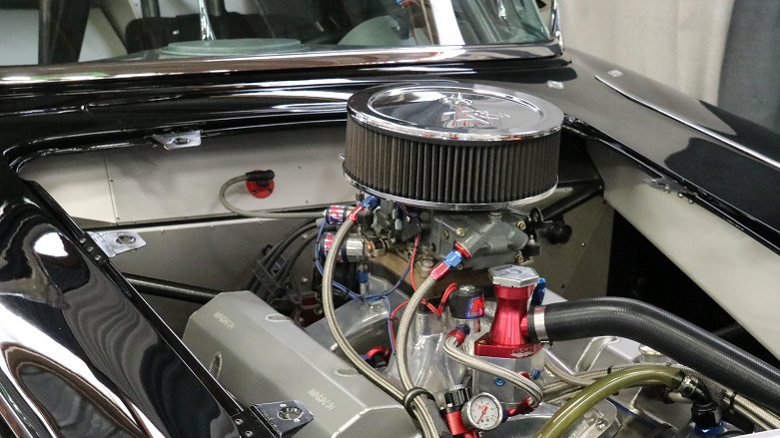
The distance from the camera to the air filter element comes out to 221 cm.
The distance from the camera to the surface at (290, 209) comes out to 275 cm.
The distance from the camera to the aluminum valve cover at pixel (310, 379) comes out to 224 cm.
The distance from the camera to the red anodized fitting at pixel (509, 313) comes out to 229 cm.
The distance from the camera to the black radiator hose comes out to 215 cm.
The distance from the camera to the surface at (459, 218) comes out to 231 cm.
Looking through the camera, the surface at (212, 427) is about 185 cm away.
